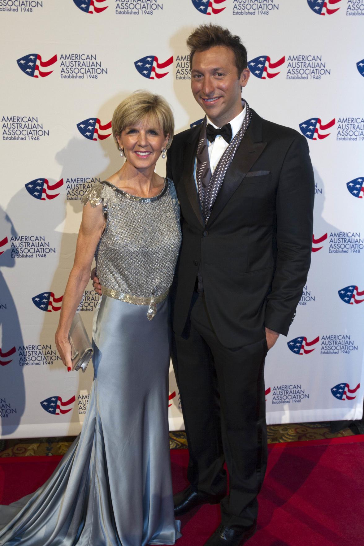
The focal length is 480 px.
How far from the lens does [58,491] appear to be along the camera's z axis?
2.22 m

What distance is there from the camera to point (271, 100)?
2848 millimetres

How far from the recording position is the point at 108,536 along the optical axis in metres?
2.14

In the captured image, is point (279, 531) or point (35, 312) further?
point (35, 312)

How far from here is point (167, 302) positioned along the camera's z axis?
2.15 meters

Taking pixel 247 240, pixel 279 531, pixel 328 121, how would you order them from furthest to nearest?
pixel 328 121 > pixel 279 531 > pixel 247 240

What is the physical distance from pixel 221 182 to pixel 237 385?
0.89m

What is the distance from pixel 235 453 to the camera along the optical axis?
7.39ft

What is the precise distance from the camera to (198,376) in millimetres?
2309

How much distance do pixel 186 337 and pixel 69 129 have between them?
4.69ft

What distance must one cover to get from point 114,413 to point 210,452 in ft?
2.10

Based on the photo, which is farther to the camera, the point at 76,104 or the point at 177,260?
the point at 76,104

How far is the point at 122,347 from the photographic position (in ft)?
6.67

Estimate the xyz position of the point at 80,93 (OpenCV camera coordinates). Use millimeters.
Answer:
(-580, -1022, 2758)

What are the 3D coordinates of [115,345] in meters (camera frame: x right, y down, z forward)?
(-0.28, 0.31, 2.03)

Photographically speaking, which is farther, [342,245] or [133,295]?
[342,245]

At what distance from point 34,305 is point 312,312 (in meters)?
1.78

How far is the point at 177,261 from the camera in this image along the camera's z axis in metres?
2.17

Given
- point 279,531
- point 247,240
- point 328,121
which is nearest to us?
point 247,240

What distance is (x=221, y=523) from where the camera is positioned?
2301 millimetres

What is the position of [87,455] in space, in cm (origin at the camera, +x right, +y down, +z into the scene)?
(-42, 80, 214)

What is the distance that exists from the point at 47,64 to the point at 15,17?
29 cm

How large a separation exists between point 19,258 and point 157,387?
52.4 inches
